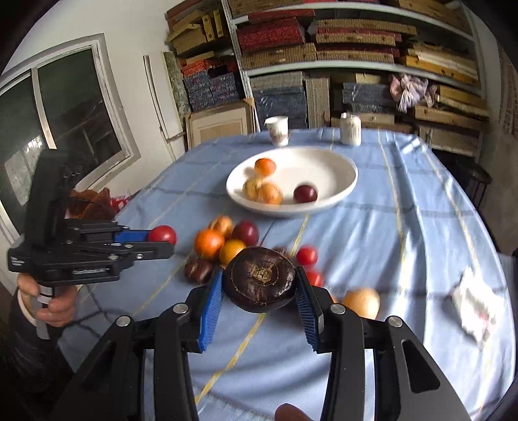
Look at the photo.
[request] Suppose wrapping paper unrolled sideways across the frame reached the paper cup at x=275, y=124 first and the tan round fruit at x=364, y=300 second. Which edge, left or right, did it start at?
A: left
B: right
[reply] A
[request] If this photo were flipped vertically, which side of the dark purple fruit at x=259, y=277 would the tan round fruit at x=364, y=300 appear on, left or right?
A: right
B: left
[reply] A
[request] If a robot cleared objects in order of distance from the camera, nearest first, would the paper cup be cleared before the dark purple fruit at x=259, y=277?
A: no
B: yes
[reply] A
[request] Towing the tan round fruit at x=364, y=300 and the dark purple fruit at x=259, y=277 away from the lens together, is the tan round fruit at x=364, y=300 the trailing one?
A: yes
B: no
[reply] B
